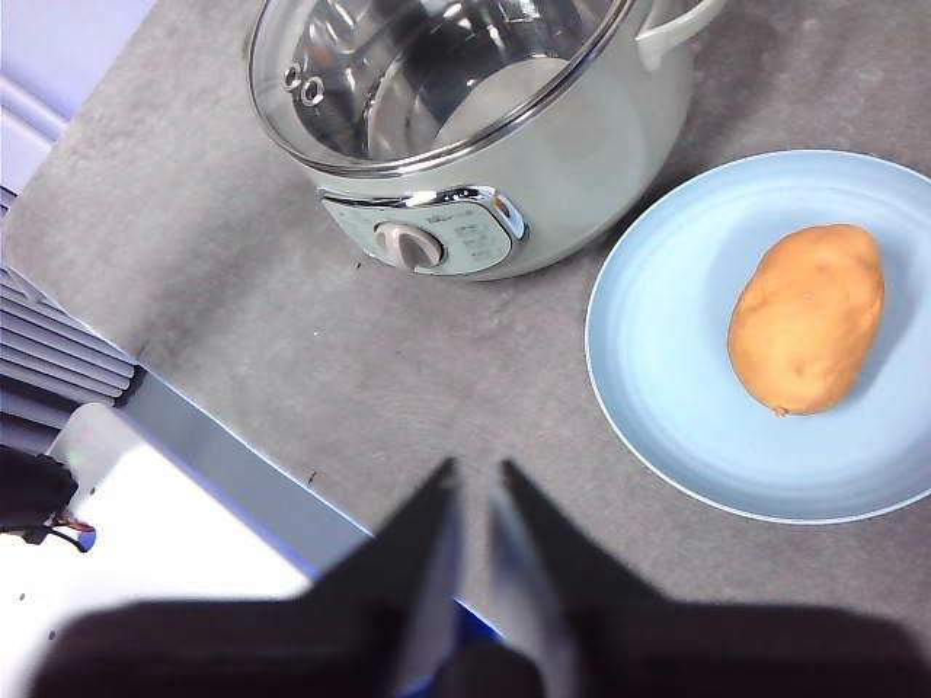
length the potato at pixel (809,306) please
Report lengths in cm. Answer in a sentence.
Based on the photo, the length of the potato at pixel (809,306) is estimated at 9.3 cm.

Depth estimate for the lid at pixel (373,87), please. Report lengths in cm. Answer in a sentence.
Measured from the camera, the lid at pixel (373,87) is 45.6 cm away.

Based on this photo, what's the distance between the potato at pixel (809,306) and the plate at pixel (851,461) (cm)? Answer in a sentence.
A straight line from the potato at pixel (809,306) to the plate at pixel (851,461) would be 8.2 cm long.

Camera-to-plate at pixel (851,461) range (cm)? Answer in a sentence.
The plate at pixel (851,461) is at a depth of 31.5 cm.

